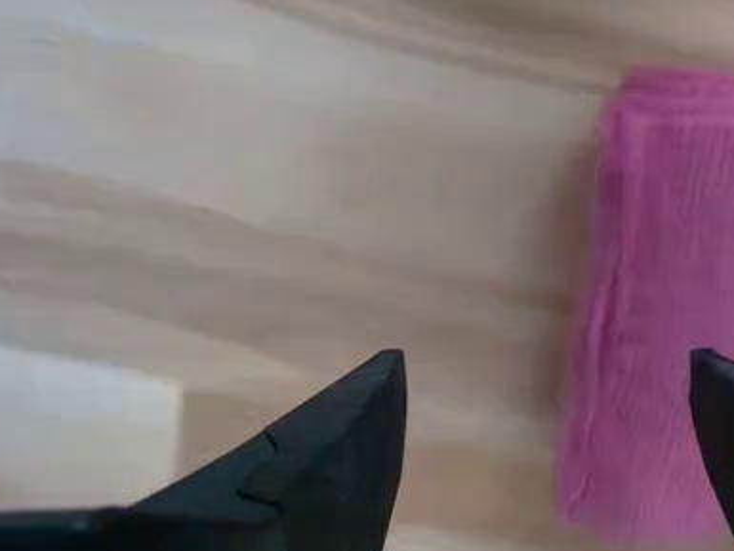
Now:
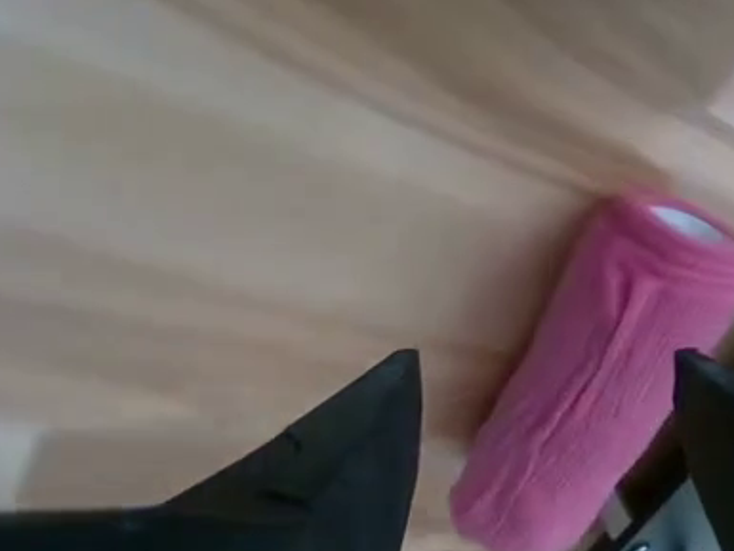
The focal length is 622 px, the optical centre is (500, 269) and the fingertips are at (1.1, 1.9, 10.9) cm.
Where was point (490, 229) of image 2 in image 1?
[524, 147]
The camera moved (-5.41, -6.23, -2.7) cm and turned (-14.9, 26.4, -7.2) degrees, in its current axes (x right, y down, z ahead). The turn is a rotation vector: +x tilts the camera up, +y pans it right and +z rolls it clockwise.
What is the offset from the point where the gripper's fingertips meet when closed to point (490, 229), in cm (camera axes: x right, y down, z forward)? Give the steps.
Same point in image 1: (524, 147)
Lens distortion: small
Corrected for the turn = (524, 147) rotated by (14.9, -26.4, 7.2) degrees = (238, -74)
Disparity in y = -74 - 229 = -303 px
Pixels from centre = -74 - 269 = -343 px
Depth = (focal length × move down - pixels from centre × move ahead) / disparity = (622 × (-6.23) - (-343) × (-2.7)) / (-303) = (-3875.06 - 926.1) / (-303) = -4801.16 / (-303) = 15.8 cm
Right of the camera = (x - centre x) × depth / focal length = (490 - 500) × 15.8 / 622 = -0.3 cm
Down from the camera = (y - centre y) × depth / focal length = (229 - 269) × 15.8 / 622 = -1.0 cm
Offset = (right, down, depth) - fingertips = (-0.3, -1.0, 15.8) - (1.1, 1.9, 10.9) = (-1.4, -2.9, 4.9) cm
Is that point where the fingertips would close? no
